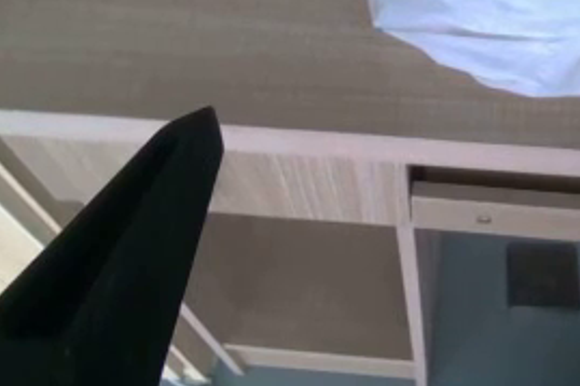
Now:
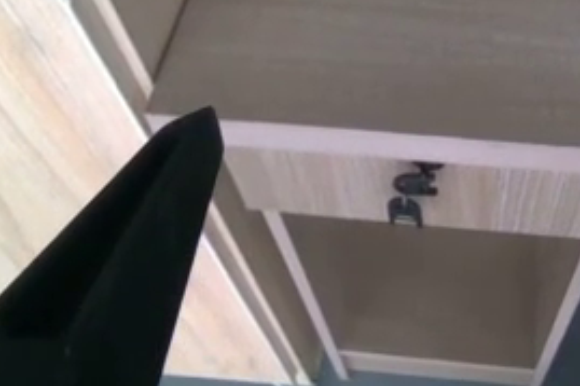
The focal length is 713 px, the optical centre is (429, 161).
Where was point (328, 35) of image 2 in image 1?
[95, 25]
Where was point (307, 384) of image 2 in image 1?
[200, 380]
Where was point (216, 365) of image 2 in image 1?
hidden
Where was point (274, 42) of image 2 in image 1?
[41, 32]
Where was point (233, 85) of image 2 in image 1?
[0, 75]
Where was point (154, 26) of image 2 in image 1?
out of view
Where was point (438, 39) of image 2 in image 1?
[201, 28]
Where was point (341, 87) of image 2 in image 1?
[95, 75]
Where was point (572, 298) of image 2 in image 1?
[412, 287]
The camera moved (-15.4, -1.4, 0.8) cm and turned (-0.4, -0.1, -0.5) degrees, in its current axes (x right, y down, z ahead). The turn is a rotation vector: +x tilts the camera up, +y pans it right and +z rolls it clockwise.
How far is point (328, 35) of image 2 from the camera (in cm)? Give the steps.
Match in image 1: (95, 25)
Lens distortion: small
With the camera's turn undone = (95, 25) rotated by (0.4, 0.1, 0.5) degrees = (97, 17)
Disparity in x = 97 - 328 = -231 px
Pixels from centre = 97 - 429 = -332 px
Depth = (focal length × move right - pixels from centre × move ahead) / disparity = (713 × (-15.4) - (-332) × 0.8) / (-231) = (-10980.2 - (-265.6)) / (-231) = -10714.6 / (-231) = 46.4 cm
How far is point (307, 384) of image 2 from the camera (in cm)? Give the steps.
Match in image 1: (200, 380)
Lens distortion: small
With the camera's turn undone = (200, 380) rotated by (0.4, 0.1, 0.5) degrees = (200, 372)
Disparity in x = 200 - 307 = -107 px
Pixels from centre = 200 - 429 = -229 px
Depth = (focal length × move right - pixels from centre × move ahead) / disparity = (713 × (-15.4) - (-229) × 0.8) / (-107) = (-10980.2 - (-183.2)) / (-107) = -10797 / (-107) = 100.9 cm
